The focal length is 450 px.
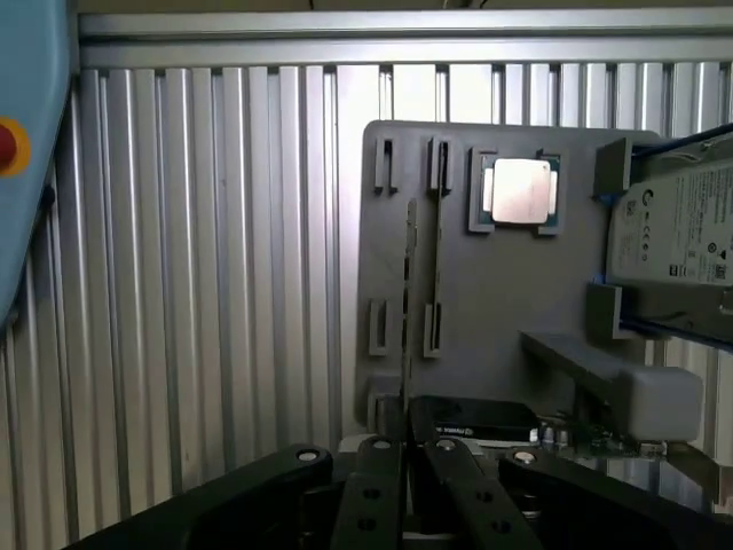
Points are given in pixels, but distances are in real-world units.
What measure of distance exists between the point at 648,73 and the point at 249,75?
28.3cm

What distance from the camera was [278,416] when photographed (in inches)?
12.96

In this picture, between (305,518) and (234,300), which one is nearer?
(305,518)

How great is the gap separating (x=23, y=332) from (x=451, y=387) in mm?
315

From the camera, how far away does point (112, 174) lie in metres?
0.322

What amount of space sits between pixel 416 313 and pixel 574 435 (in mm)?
123

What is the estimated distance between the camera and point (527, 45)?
314mm

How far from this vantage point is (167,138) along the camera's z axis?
32.1 centimetres

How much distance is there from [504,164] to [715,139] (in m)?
0.112

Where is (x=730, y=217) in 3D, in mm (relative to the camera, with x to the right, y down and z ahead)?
(169, -29, 207)

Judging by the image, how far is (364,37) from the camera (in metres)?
0.319

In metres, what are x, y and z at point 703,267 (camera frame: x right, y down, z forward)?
(0.168, -0.006, 0.222)

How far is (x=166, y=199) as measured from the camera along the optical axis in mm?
324

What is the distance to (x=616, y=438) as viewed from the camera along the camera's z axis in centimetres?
26.0

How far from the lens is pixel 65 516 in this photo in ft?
1.094

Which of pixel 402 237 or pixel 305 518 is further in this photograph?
pixel 402 237

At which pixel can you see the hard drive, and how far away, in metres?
(676, 241), 0.242 metres

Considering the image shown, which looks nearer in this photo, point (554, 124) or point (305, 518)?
point (305, 518)

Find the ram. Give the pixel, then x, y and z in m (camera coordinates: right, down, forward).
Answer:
(441, 252), at (0.053, -0.019, 0.314)
